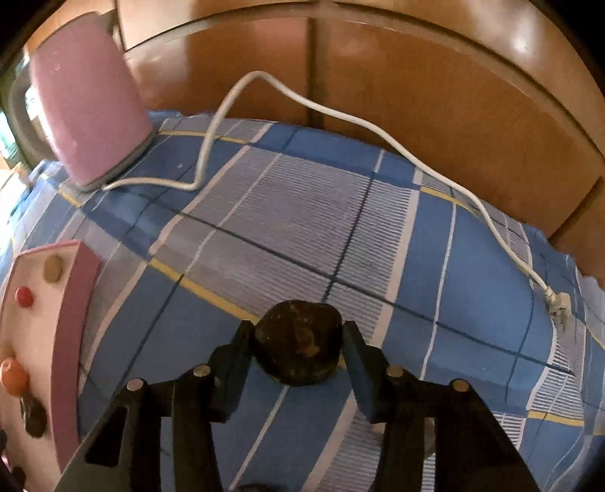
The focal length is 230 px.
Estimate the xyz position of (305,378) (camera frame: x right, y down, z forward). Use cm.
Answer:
(0.4, 5.6, 10.4)

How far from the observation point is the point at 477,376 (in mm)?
116

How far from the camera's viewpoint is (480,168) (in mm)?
189

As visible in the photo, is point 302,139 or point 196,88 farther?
point 196,88

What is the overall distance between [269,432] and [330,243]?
0.131 m

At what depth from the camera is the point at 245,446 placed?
10.1 centimetres

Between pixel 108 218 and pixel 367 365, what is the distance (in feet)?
0.838

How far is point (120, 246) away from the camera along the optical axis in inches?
6.27

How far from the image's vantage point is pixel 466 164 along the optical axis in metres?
0.196

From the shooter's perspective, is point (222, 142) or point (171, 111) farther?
point (171, 111)

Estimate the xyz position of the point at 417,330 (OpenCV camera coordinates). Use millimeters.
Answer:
(80, 44, 136)

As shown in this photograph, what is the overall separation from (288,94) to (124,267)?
0.207 m

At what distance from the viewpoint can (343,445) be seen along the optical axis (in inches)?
4.06

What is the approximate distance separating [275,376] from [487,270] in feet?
0.566

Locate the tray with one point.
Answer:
(72,322)

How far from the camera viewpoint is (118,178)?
210mm

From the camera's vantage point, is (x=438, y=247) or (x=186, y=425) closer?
(x=186, y=425)

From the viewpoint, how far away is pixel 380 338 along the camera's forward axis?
0.135 m
